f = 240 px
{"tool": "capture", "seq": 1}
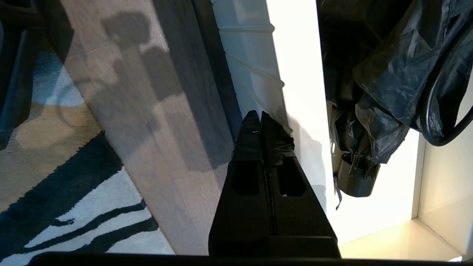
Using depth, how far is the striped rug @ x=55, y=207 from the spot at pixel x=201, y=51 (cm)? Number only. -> 46.7
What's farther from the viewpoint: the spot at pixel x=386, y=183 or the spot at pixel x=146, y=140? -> spot at pixel x=146, y=140
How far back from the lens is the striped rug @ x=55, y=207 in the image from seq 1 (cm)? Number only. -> 52.5
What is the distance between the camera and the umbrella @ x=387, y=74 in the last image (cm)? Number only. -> 14.0
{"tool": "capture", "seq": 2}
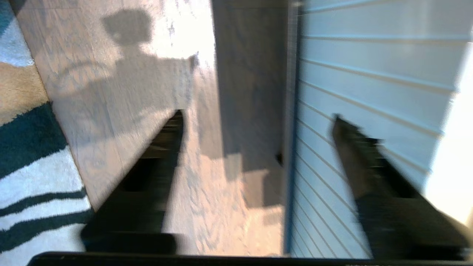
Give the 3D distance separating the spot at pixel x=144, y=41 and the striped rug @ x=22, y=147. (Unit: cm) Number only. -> 30.5
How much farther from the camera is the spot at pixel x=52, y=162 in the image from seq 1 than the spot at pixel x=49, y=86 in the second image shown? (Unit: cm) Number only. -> 6.9
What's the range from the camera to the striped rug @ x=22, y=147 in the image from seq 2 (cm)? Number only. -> 44.4
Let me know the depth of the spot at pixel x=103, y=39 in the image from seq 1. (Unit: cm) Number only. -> 43.2
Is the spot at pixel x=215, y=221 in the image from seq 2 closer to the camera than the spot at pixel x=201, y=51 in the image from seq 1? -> No.
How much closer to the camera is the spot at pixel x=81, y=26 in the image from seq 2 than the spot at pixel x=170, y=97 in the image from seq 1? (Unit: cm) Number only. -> 9.7
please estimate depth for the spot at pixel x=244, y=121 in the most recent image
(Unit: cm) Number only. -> 52.5
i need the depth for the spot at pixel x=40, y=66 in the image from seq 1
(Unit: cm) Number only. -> 42.3
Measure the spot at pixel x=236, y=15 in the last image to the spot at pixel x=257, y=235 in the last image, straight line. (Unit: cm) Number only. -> 54.9
